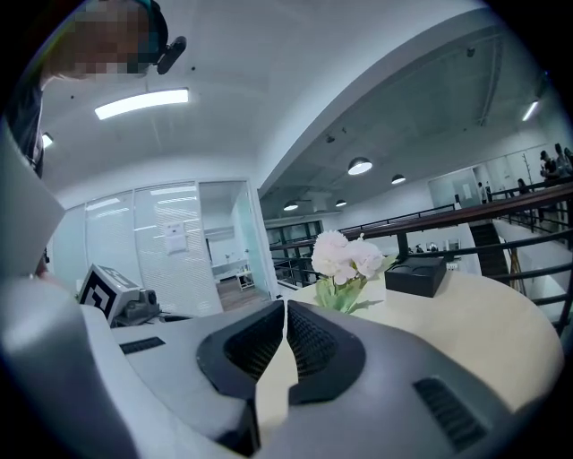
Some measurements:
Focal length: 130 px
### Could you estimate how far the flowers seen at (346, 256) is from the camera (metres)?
0.19

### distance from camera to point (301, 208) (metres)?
4.92

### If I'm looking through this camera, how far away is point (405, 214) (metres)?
4.30

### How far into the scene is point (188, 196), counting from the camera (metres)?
1.92

